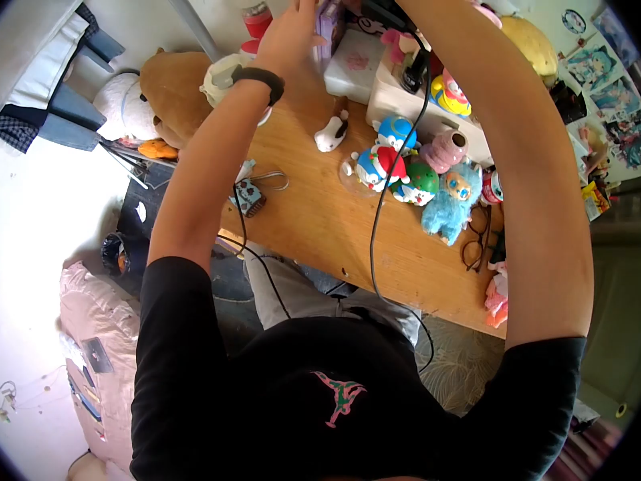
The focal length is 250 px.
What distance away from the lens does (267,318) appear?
24.71 inches

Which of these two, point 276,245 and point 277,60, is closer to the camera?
point 277,60

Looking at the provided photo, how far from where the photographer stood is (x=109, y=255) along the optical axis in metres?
0.954

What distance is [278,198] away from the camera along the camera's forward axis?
45.2 cm

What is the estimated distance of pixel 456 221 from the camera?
39.9cm

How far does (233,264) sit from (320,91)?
93.6 centimetres

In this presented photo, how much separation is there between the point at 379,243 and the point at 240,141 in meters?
0.297

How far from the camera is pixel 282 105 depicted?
17.60 inches

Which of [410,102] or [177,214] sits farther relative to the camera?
[410,102]

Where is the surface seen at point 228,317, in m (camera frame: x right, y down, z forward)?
(-0.481, 0.412, 1.199)

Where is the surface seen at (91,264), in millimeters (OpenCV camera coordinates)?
(-1226, 147, 893)

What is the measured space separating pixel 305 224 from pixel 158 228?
0.273 meters

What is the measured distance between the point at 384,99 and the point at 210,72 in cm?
28.9

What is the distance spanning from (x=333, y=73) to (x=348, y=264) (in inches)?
14.09

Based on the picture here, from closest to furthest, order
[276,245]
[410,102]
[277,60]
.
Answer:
1. [277,60]
2. [410,102]
3. [276,245]

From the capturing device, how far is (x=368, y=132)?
44.3 cm

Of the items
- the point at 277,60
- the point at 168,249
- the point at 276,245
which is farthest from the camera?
the point at 276,245

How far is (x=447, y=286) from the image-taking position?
43.6cm

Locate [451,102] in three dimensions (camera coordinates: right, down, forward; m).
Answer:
(0.173, -0.176, 0.252)

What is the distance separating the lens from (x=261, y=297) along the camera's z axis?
63.4 cm

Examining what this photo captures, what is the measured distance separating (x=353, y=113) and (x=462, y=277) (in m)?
0.391

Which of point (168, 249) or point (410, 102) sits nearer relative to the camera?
point (168, 249)

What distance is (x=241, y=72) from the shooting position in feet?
0.841
